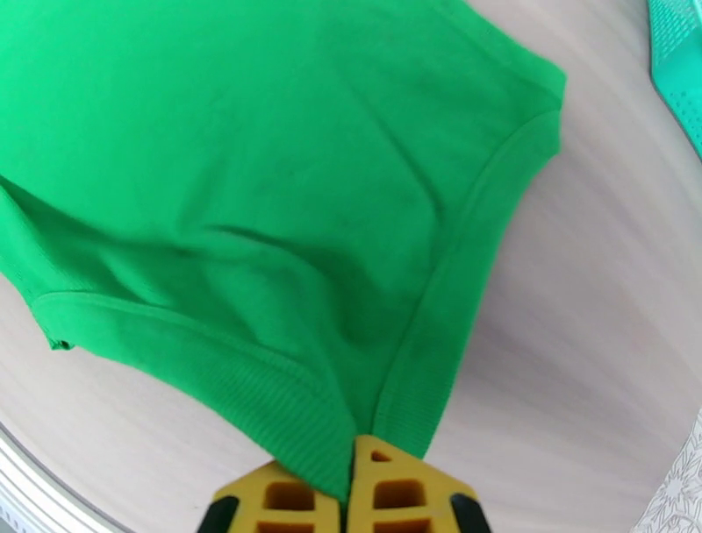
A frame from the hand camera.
[INFO] viewer distance to pixel (310, 432): 75 mm
[INFO] spatial distance pixel (310, 432) to pixel (572, 363): 189 mm
[INFO] more distant of pixel (572, 363) / pixel (90, 387): Pixel (572, 363)
[INFO] true distance pixel (347, 290) to pixel (605, 276): 168 mm
[INFO] camera range to pixel (175, 471): 165 mm
[INFO] depth to pixel (111, 472): 160 mm
[INFO] point-to-point distance pixel (175, 471)–pixel (90, 387): 66 mm
[INFO] range to pixel (605, 276): 192 mm
